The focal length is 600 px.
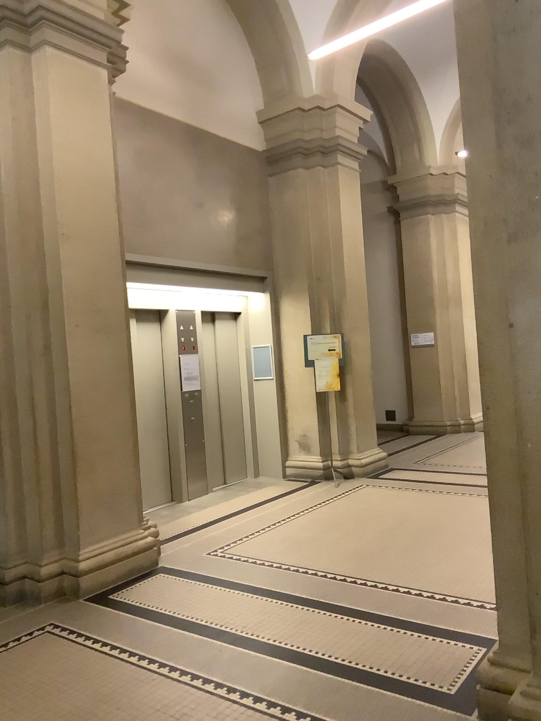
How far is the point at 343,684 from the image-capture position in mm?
2811

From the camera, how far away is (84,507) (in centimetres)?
440

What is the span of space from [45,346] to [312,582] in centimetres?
250

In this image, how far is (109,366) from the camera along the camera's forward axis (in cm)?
461

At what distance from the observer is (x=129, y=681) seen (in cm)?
297

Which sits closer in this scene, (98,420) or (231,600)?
(231,600)

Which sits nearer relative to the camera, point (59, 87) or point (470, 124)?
point (470, 124)

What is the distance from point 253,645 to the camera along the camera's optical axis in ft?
10.7

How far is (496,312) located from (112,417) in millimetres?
3087

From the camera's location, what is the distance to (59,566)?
13.8 ft

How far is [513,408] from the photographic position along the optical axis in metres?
2.41

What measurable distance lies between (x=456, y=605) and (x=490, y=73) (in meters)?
2.84

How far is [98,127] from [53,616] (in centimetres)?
358

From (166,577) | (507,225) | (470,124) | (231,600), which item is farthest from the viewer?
(166,577)

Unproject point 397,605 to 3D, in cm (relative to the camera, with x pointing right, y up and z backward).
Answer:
(77, -152, -360)

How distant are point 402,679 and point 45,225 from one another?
3.60 m

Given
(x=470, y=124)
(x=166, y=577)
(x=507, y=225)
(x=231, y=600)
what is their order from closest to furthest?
(x=507, y=225) < (x=470, y=124) < (x=231, y=600) < (x=166, y=577)

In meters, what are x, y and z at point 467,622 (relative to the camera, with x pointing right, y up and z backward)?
(1.09, -1.49, -3.31)

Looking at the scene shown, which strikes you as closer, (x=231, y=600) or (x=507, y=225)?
(x=507, y=225)

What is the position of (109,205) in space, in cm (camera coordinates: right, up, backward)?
(-126, 116, -473)

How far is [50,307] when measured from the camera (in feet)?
14.0

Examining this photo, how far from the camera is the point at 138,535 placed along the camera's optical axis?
182 inches

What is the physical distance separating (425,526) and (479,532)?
43 cm
